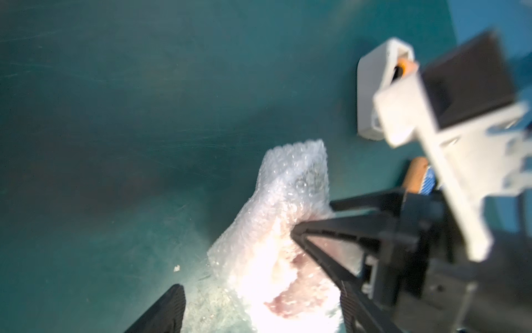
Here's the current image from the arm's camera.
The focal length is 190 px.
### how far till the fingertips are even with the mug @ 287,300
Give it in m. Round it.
0.03 m

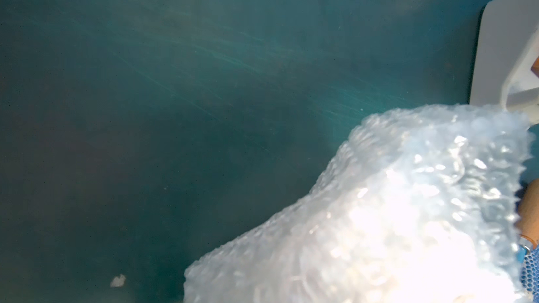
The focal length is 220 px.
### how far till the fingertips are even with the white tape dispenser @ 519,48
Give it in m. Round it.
0.14 m

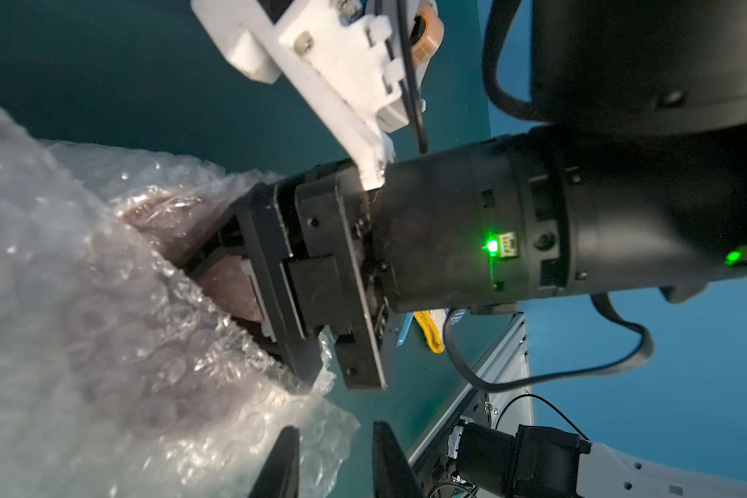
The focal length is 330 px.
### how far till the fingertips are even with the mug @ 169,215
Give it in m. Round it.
0.05 m

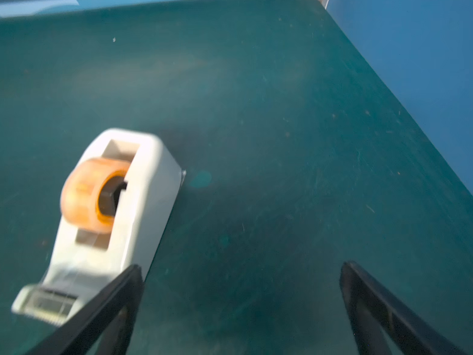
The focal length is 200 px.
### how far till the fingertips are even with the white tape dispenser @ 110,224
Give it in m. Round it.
0.04 m

